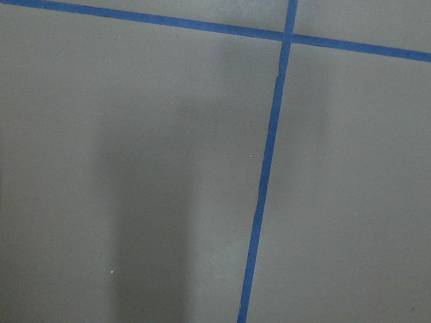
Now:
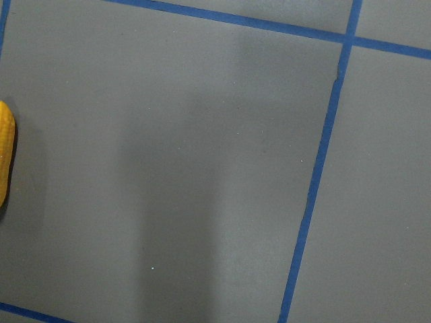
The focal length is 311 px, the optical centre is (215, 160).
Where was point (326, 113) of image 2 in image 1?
[271, 108]
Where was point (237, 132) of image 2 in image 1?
[187, 132]
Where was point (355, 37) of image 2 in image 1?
[293, 34]
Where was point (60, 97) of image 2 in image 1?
[8, 106]
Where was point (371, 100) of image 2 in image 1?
[312, 94]
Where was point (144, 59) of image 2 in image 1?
[91, 65]
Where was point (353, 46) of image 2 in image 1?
[292, 43]
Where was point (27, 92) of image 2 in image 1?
out of view
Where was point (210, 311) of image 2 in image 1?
[171, 310]
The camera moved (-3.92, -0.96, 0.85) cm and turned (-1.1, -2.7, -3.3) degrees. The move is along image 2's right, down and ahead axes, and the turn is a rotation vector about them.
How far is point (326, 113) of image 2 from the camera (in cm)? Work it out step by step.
Same point in image 1: (271, 108)
Lens distortion: small
With the camera's turn undone = (271, 108) rotated by (1.1, 2.7, 3.3) degrees = (290, 105)
Disparity in x = 290 - 326 = -36 px
Pixels from centre = 290 - 215 = 75 px
Depth = (focal length * move right - pixels from centre * move ahead) / disparity = (311 * (-3.92) - 75 * 0.85) / (-36) = (-1219.12 - 63.75) / (-36) = -1282.87 / (-36) = 35.6 cm
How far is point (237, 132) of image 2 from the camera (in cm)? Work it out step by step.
Same point in image 1: (187, 132)
Lens distortion: small
With the camera's turn undone = (187, 132) rotated by (1.1, 2.7, 3.3) degrees = (204, 125)
Disparity in x = 204 - 237 = -33 px
Pixels from centre = 204 - 215 = -11 px
Depth = (focal length * move right - pixels from centre * move ahead) / disparity = (311 * (-3.92) - (-11) * 0.85) / (-33) = (-1219.12 - (-9.35)) / (-33) = -1209.77 / (-33) = 36.7 cm
